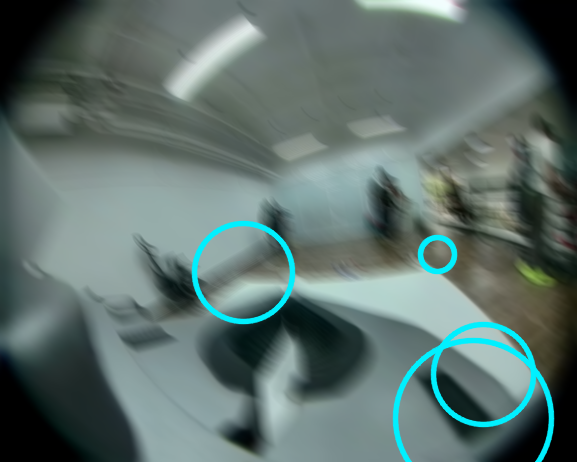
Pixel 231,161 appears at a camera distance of 10.0 feet.
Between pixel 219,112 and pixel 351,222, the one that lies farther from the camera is pixel 351,222.
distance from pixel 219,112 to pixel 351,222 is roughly 15.4 feet
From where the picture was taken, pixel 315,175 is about 14.5 feet away.
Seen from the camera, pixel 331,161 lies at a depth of 13.7 feet.
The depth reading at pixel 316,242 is 13.7 feet.
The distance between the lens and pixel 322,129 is 12.1 feet.
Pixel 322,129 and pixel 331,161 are 3.6 feet apart.
